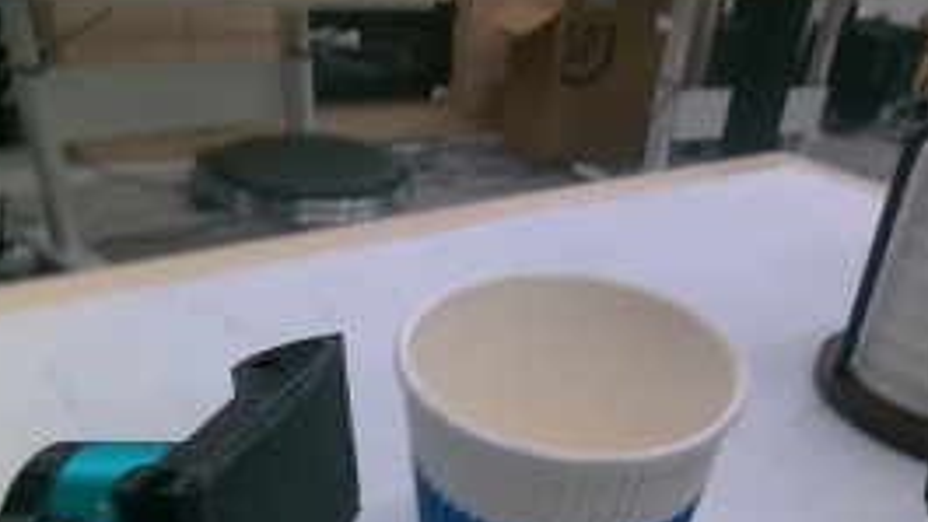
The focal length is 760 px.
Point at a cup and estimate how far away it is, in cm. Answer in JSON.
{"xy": [572, 380], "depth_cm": 19.9}
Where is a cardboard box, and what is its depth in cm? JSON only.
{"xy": [586, 43], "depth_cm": 253.1}
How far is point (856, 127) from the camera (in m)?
3.972
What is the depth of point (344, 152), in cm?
126.9
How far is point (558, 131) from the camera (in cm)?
264.9
